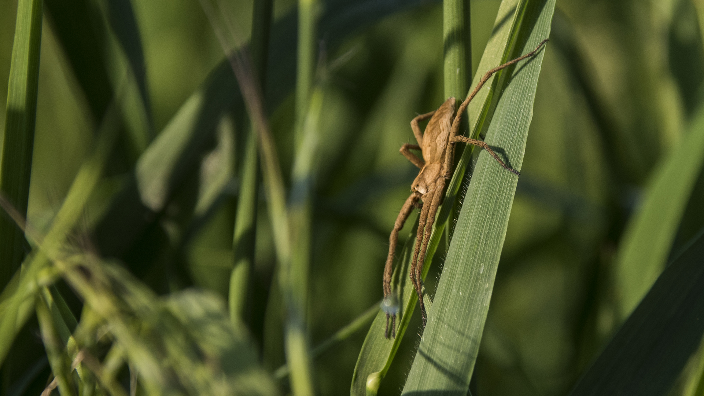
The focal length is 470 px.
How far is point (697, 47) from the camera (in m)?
0.079
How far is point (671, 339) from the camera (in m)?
0.044
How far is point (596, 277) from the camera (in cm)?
8.8
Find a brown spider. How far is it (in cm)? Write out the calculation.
Pixel: (432, 184)
Endpoints: (386, 337), (546, 39)
Apparent size = sqrt((546 - 386)**2 + (337 - 39)**2) = 338 px
Actual size ~ 4.2 cm
Depth = focal length * actual size / apparent size = 470 * 4.2 / 338 = 5.8 cm
